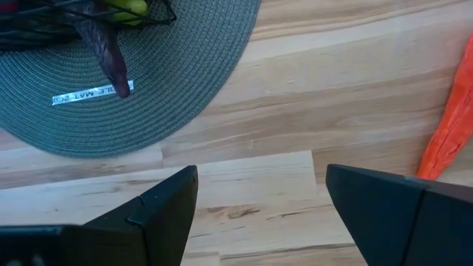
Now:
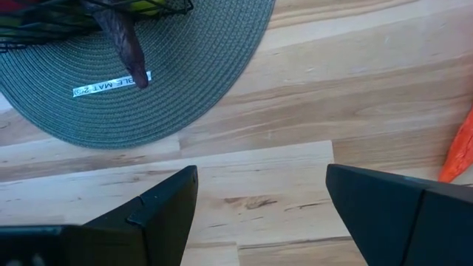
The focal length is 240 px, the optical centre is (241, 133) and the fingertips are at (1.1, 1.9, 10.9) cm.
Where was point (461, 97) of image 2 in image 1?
[432, 109]
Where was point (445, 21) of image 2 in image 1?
[415, 38]
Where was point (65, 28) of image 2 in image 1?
[44, 36]
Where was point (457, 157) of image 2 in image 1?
[429, 166]
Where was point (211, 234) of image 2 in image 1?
[194, 244]
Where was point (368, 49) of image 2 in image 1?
[345, 62]
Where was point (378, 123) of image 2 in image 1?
[355, 133]
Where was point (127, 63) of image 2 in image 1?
[108, 72]
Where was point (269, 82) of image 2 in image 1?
[251, 92]
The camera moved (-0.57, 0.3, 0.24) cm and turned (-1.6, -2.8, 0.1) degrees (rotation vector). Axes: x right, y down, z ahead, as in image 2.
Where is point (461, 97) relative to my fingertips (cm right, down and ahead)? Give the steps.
Match in image 1: (432, 109)
Lens distortion: small
With the camera's turn undone = (432, 109) rotated by (1.6, 2.8, -0.1) degrees = (453, 101)
Shift in x = 453 − 461 = -8 px, too small to triangulate
Depth by eye ≈ 19.5 cm
Right of the camera ≈ 18.1 cm
Down from the camera ≈ -3.0 cm
From the fingertips = (right, down, depth) − fingertips = (18.1, -3.0, 19.5) − (1.1, 1.9, 10.9) = (17.0, -4.9, 8.6) cm
Is that point where the fingertips would close? no
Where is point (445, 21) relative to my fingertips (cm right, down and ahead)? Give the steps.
Match in image 1: (415, 38)
Lens distortion: small
With the camera's turn undone = (415, 38) rotated by (1.6, 2.8, -0.1) degrees = (436, 26)
Shift in x = 436 − 445 = -9 px, too small to triangulate
Depth by eye ≈ 19.4 cm
Right of the camera ≈ 16.7 cm
Down from the camera ≈ -9.2 cm
From the fingertips = (right, down, depth) − fingertips = (16.7, -9.2, 19.4) − (1.1, 1.9, 10.9) = (15.6, -11.1, 8.5) cm
Is that point where the fingertips would close? no
